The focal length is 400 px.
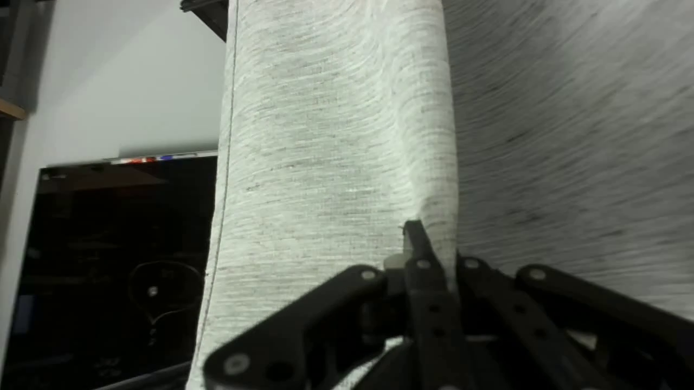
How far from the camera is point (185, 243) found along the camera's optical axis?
1463mm

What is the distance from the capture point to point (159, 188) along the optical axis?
1565 millimetres

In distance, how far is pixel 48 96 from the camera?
183.8 cm

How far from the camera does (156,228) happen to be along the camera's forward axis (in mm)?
1508

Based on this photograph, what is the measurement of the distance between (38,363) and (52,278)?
302 mm

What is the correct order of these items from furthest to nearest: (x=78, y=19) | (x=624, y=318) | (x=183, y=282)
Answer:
(x=78, y=19) → (x=183, y=282) → (x=624, y=318)

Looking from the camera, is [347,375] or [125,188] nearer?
[347,375]

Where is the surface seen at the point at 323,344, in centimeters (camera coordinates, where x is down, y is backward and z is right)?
(3.8, -10.1, -0.6)

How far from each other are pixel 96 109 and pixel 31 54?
542 millimetres

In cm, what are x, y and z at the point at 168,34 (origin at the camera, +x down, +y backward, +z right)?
(-74.6, -183.9, -83.0)

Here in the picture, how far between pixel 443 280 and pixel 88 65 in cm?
223.2

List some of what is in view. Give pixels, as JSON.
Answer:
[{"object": "curtain", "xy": [336, 163]}]

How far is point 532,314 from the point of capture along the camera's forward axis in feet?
0.313

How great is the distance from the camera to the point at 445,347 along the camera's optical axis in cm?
8.3

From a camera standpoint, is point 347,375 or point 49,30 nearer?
point 347,375

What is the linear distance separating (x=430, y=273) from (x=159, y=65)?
1.981 meters

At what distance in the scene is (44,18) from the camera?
1.997 metres

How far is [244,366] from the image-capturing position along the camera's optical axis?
85 millimetres
